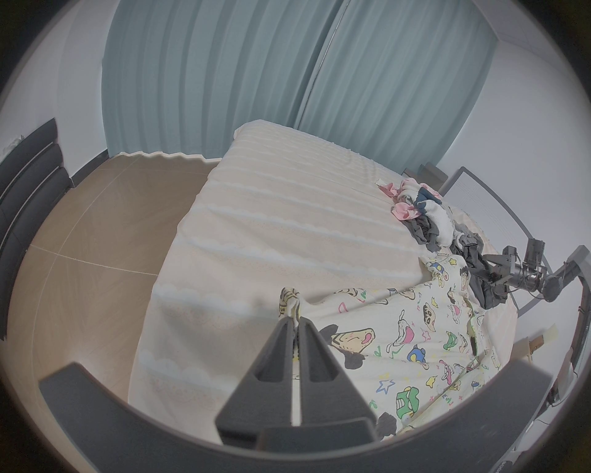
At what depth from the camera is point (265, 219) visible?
26.4 centimetres

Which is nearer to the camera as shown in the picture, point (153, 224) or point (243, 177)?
point (243, 177)

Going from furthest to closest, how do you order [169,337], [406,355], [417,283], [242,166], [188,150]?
[188,150]
[242,166]
[417,283]
[406,355]
[169,337]

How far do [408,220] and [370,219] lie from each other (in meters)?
0.187

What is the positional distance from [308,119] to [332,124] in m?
0.194

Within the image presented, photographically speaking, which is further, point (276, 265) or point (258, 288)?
point (276, 265)

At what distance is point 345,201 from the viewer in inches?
15.75

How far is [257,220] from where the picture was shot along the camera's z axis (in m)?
0.258

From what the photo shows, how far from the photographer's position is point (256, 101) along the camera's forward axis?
0.901 m

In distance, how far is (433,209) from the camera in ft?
1.348

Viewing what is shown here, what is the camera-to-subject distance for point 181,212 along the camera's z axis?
737 millimetres

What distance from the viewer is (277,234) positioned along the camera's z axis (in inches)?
9.83

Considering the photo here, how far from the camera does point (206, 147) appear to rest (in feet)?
3.600

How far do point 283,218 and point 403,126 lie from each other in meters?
1.619

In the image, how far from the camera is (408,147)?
1.267 meters

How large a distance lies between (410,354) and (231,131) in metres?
1.453

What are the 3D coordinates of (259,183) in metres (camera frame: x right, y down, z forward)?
(-0.078, -0.115, 0.335)

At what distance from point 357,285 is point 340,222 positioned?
0.146 meters

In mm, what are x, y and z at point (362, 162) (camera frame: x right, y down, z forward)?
(392, -425, 831)

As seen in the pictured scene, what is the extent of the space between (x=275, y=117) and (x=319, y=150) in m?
0.634

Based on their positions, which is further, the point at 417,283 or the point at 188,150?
the point at 188,150

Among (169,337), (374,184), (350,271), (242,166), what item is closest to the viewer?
(169,337)

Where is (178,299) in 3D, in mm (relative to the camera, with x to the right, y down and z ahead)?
(-127, 69, 143)
